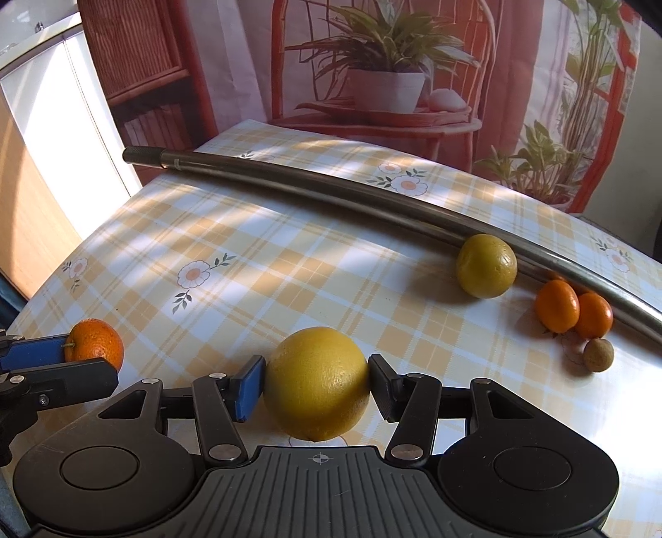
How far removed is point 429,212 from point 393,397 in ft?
0.61

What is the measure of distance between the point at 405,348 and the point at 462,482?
0.16m

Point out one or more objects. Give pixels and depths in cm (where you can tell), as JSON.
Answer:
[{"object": "brown ball", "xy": [599, 355]}, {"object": "pole", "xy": [372, 195], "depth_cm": 25.9}, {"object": "green-yellow fruit", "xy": [487, 266], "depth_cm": 19.0}, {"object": "big yellow fruit", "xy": [317, 383], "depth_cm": 11.9}, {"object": "cloth", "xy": [257, 265], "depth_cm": 25.3}]

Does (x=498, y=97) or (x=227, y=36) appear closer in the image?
(x=227, y=36)

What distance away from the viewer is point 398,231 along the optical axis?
264 millimetres

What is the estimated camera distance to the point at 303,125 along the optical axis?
526 mm

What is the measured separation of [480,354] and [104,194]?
4.177 feet

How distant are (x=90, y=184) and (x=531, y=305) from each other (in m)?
1.27

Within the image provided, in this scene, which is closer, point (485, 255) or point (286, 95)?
point (485, 255)

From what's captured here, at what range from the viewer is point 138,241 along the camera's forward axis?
0.947 ft

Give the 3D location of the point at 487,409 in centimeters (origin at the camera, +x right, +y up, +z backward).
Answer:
(4.5, -3.2, -6.8)

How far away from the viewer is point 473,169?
611 mm

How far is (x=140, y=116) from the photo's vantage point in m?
0.45

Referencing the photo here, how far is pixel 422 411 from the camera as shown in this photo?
74 millimetres

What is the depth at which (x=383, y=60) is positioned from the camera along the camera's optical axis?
41.8 cm

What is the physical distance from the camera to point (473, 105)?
486mm

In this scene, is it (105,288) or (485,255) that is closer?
(485,255)

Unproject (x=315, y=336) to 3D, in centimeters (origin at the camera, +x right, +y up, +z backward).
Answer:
(-0.1, -2.1, -13.7)
